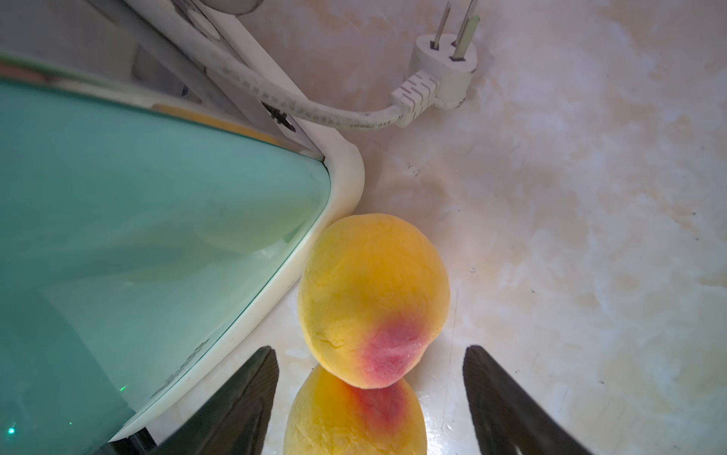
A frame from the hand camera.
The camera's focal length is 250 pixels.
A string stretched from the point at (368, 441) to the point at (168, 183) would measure 127 mm.
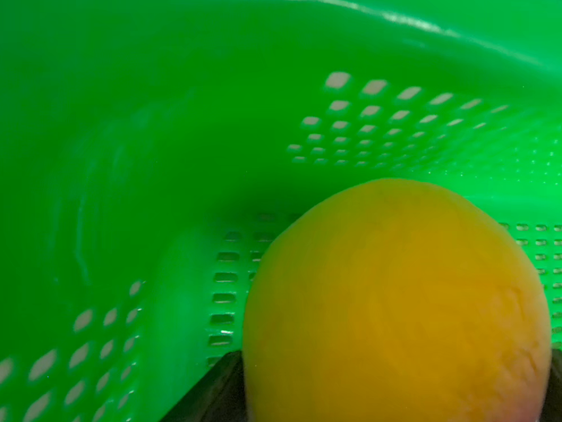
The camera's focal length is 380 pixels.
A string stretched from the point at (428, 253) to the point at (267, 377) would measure 39 mm.
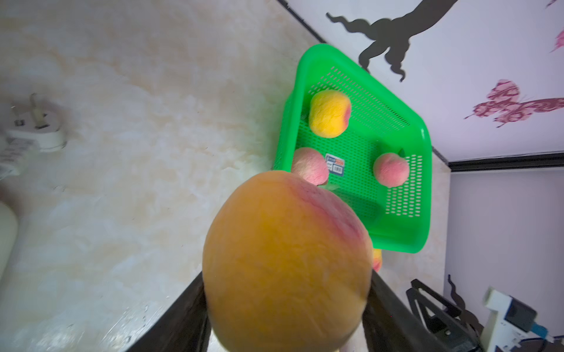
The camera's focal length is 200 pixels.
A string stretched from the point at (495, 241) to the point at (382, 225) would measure 510 mm.
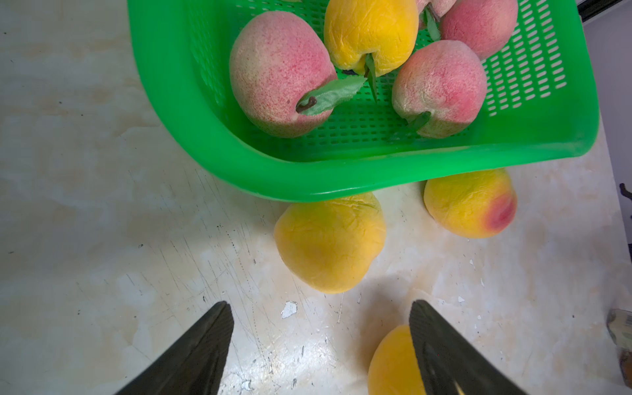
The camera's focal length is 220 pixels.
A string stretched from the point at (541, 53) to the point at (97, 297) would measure 445 mm.
